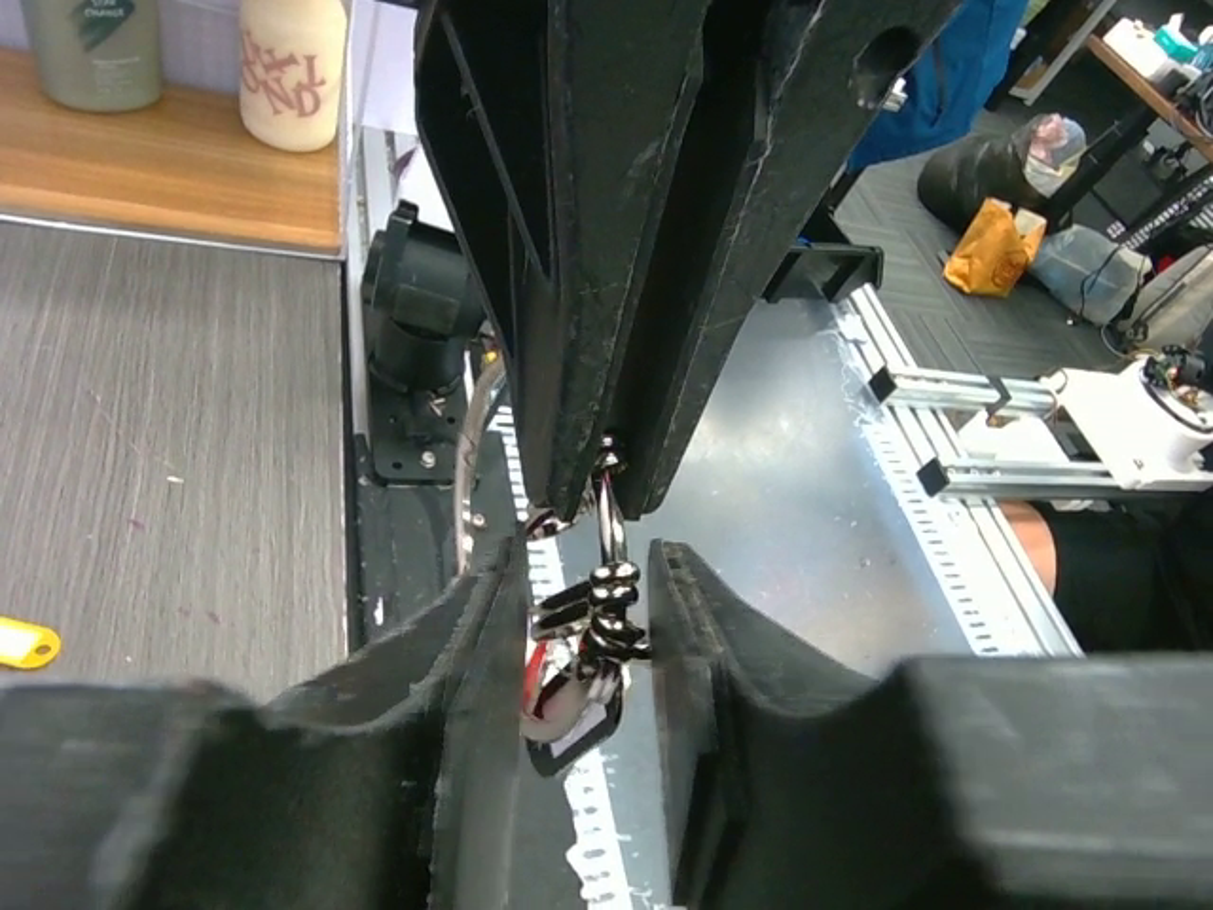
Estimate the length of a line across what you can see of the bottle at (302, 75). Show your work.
Actual size ≈ 7.7 cm
Opposite edges: (242, 74), (342, 76)
Size in pixels = √((342 − 242)² + (76 − 74)²) = 100 px
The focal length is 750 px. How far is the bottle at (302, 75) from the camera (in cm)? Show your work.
Depth = focal length × actual size / size in pixels = 750 × 7.7 / 100 = 57.8 cm
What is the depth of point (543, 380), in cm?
11.7
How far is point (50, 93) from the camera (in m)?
0.561
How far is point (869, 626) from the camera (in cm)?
56.8
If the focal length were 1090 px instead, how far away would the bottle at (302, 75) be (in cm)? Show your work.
Depth = focal length × actual size / size in pixels = 1090 × 7.7 / 100 = 83.9 cm
